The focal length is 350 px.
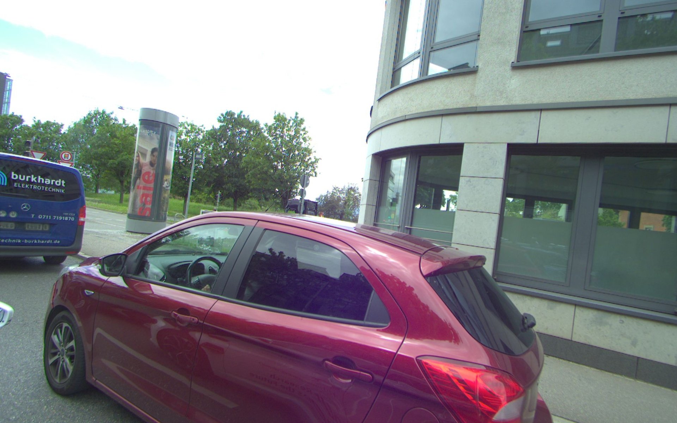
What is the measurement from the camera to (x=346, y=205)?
39393mm

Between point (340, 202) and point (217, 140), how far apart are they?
15887mm

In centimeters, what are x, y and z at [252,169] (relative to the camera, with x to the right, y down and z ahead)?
(-997, -560, 3945)

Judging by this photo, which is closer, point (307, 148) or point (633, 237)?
point (633, 237)

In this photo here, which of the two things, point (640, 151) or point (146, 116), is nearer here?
point (640, 151)

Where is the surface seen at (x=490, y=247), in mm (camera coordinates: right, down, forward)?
(2192, 379, 5079)

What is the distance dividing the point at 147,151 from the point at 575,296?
47.4 ft

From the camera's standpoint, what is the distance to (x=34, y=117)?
46977 millimetres

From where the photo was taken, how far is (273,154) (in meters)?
32.8

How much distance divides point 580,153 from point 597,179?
0.41 metres

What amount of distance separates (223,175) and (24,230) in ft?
138

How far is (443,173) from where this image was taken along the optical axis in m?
9.42

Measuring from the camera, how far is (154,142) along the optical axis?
1373 centimetres

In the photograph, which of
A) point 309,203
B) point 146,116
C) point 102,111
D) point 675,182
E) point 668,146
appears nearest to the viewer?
point 668,146

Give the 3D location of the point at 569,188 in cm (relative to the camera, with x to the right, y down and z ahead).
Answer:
(595, -82, 902)

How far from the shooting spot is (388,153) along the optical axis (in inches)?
271

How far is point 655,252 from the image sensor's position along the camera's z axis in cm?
434

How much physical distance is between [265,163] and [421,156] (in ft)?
88.9

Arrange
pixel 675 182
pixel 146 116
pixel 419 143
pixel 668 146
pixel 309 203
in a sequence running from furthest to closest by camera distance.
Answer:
1. pixel 309 203
2. pixel 146 116
3. pixel 675 182
4. pixel 419 143
5. pixel 668 146

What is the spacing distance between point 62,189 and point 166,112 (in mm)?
8968

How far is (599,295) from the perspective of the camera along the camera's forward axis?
456 cm

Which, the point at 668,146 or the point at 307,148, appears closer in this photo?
the point at 668,146

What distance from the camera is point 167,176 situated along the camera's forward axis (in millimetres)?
14179
